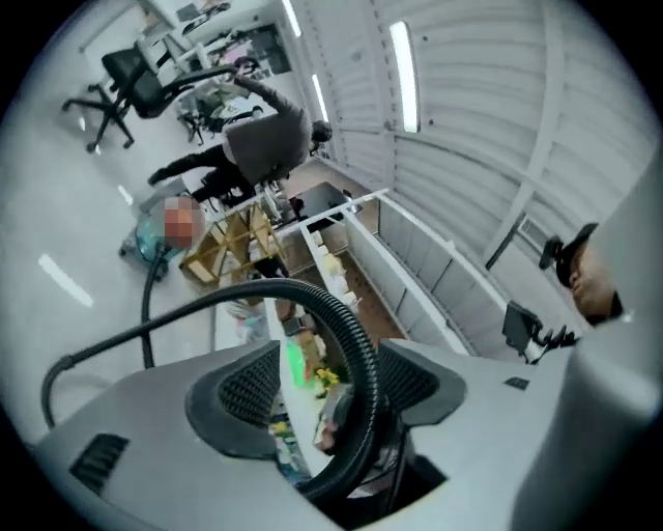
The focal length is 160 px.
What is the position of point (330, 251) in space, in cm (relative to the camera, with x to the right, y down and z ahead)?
(-2.7, -17.8, 211.1)

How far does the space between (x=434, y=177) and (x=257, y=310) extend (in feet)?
9.125

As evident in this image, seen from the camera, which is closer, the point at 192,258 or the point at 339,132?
the point at 192,258

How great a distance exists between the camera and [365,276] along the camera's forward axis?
1749mm

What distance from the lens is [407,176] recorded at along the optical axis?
7.635ft

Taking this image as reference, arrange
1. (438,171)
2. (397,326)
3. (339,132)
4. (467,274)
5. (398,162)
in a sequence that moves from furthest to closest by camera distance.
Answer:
(339,132) → (398,162) → (438,171) → (397,326) → (467,274)

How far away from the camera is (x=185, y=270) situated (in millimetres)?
1002

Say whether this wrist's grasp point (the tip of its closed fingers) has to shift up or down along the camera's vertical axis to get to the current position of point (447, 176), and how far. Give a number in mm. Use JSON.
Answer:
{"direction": "up", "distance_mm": 1205}

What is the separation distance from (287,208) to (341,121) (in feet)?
9.142

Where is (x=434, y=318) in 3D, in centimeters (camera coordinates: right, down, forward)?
(55.9, 29.9, 75.4)

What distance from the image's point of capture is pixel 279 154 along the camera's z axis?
1.016 metres

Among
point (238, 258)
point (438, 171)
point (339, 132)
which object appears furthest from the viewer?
point (339, 132)

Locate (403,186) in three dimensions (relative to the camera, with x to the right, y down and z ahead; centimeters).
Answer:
(127.3, -142.2, 253.6)

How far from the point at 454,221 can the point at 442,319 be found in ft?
5.966

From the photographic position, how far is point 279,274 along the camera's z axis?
1316 mm

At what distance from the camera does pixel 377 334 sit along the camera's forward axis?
1.371 metres

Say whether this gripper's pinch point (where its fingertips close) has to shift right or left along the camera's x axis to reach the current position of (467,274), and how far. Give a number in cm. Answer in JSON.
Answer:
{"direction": "right", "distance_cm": 94.2}

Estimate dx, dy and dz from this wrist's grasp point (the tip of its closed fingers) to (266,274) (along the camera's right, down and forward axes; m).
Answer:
(-0.533, 0.023, 1.081)

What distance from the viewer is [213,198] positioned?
1873 mm

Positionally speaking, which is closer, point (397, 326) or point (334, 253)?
point (397, 326)

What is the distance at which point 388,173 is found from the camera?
254.0 centimetres

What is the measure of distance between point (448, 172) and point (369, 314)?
202.7 centimetres

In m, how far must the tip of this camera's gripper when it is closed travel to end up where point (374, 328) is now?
1.466

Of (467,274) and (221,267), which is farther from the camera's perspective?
(221,267)

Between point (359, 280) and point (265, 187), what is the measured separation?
205.0 cm

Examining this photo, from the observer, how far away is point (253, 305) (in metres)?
1.400

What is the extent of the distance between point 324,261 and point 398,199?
2203 mm
